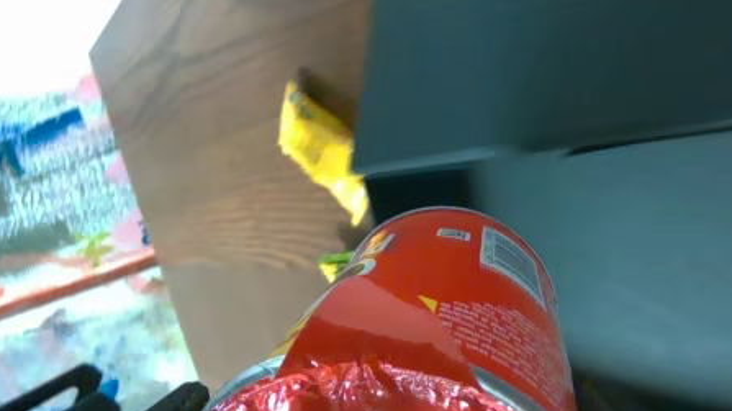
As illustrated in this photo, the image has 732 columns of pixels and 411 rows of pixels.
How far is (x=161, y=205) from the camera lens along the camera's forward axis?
0.792 m

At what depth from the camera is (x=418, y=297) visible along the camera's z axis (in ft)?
0.283

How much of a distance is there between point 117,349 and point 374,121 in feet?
3.309

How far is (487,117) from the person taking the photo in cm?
20.8

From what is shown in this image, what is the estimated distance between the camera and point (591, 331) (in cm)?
28.2

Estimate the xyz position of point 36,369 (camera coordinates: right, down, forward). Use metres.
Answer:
(-0.614, 0.306, 0.997)

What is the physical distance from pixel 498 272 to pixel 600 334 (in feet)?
0.694

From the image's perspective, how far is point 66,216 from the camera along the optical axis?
1.028 metres

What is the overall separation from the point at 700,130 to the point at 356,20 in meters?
0.257

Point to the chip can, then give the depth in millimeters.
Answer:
(390, 377), 70 millimeters

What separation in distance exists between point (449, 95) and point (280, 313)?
0.409 meters

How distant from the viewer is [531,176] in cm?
28.5

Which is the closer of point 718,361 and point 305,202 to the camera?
point 718,361

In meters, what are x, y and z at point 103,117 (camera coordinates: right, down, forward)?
(-0.512, -0.173, 1.063)

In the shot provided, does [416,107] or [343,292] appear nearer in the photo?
[343,292]

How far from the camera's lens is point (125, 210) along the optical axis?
107.9 centimetres

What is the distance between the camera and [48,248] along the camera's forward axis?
1.011 metres

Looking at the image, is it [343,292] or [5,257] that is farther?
[5,257]
